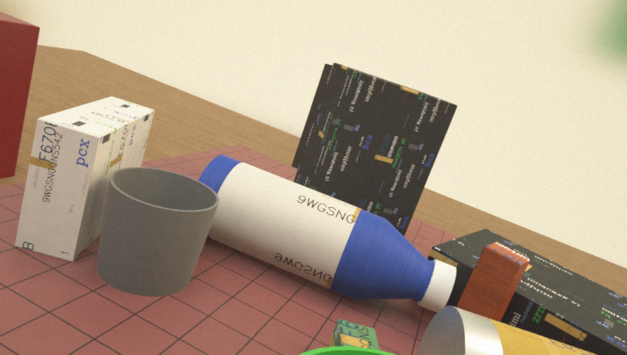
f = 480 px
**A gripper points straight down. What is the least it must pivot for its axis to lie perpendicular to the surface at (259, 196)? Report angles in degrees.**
49 degrees

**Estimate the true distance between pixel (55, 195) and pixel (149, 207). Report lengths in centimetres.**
5.2 centimeters

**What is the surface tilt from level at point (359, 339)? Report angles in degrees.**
0 degrees

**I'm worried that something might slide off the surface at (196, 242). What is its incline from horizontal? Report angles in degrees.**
86 degrees

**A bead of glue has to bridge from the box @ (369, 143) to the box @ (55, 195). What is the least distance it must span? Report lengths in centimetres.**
12.2 centimeters

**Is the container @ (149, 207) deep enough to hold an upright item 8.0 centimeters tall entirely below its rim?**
no

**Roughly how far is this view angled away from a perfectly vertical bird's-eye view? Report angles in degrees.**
76 degrees

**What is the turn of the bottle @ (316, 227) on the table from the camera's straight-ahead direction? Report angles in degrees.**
81 degrees

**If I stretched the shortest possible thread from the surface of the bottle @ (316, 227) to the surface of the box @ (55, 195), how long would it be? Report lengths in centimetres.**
4.1 centimeters

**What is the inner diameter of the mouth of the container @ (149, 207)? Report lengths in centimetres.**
5.2 centimeters

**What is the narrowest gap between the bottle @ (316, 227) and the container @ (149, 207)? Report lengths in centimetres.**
1.9 centimeters

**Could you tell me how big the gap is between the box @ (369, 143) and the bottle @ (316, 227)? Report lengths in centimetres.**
2.3 centimeters

